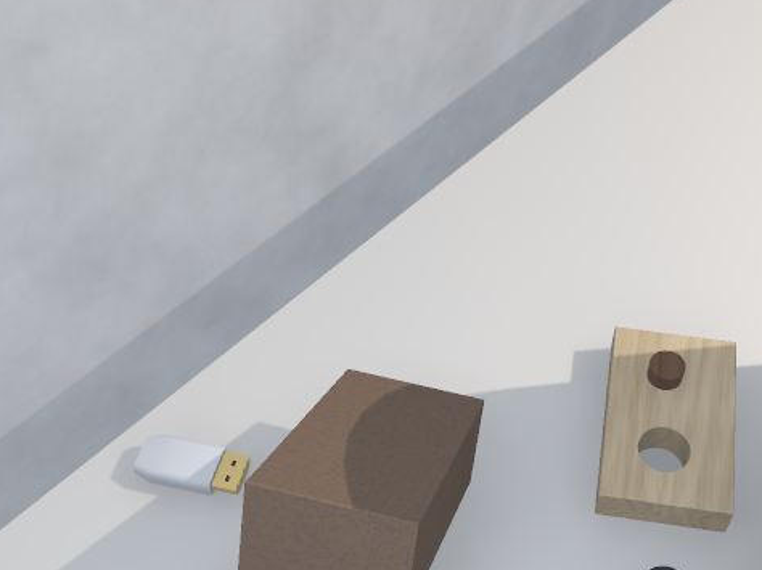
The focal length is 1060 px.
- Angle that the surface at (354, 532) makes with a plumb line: 33 deg
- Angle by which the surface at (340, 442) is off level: 33 deg
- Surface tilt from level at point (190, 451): 1 deg
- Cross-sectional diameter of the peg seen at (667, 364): 1.3 cm
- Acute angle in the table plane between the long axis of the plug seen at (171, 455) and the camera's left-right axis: 16 deg
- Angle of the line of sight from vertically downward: 40 deg
